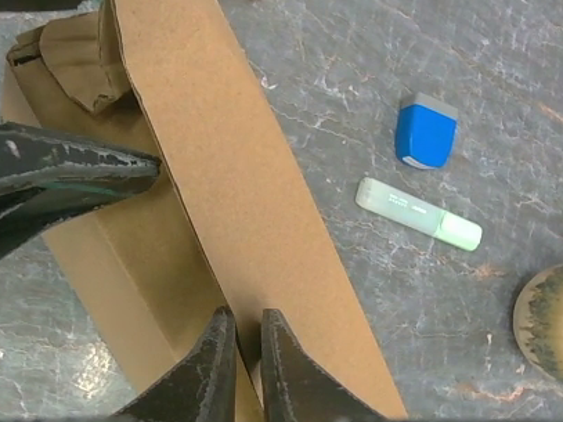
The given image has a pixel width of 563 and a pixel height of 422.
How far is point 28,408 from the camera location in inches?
12.01

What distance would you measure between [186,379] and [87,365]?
0.26m

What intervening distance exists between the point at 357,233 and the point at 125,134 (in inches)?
11.32

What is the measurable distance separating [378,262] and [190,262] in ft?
0.93

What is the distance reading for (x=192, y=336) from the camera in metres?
0.16

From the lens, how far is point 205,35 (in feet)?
0.48

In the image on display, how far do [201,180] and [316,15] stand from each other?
1.026ft

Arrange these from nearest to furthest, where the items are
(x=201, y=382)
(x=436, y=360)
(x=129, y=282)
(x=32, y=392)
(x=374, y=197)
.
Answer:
(x=201, y=382)
(x=129, y=282)
(x=32, y=392)
(x=374, y=197)
(x=436, y=360)

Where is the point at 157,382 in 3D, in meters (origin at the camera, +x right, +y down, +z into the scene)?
(-0.021, 0.029, 0.090)

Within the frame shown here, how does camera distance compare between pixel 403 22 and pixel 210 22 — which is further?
pixel 403 22

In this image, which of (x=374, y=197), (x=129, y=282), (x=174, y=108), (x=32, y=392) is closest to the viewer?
(x=174, y=108)

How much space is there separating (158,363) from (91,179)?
3.40 inches

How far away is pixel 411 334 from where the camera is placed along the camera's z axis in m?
0.43

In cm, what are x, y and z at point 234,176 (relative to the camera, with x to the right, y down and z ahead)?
(-1.3, -0.9, 14.7)

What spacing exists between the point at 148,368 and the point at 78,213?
0.280ft

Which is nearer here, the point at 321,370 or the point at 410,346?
the point at 321,370

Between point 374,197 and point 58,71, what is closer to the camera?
point 58,71

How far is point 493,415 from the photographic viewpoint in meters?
0.46

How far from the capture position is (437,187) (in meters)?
0.45

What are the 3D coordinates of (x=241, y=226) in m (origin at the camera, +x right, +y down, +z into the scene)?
(-0.011, 0.004, 0.146)

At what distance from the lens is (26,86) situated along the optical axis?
0.14 m

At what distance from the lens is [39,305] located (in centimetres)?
31.3

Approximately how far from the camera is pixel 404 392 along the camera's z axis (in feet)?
1.39
